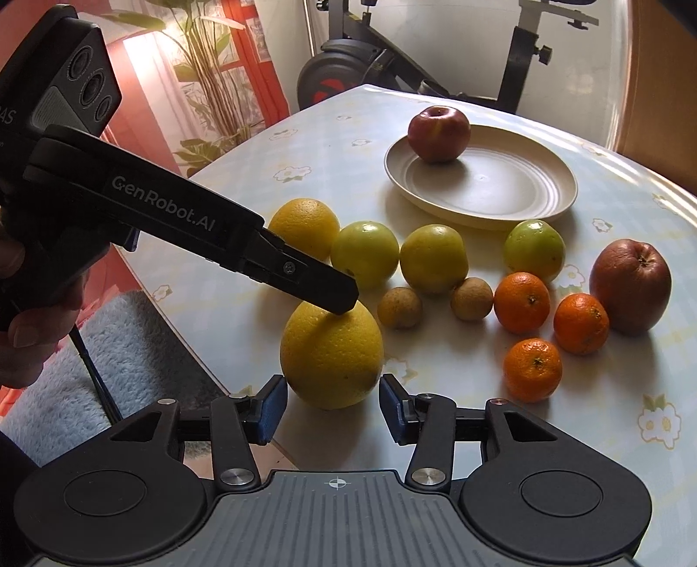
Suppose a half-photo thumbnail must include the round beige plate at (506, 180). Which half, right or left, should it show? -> right
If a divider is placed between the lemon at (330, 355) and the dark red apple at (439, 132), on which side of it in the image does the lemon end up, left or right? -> left
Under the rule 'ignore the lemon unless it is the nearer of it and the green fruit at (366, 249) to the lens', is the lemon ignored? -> no
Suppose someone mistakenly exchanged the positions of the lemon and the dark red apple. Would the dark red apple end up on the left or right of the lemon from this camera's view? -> left
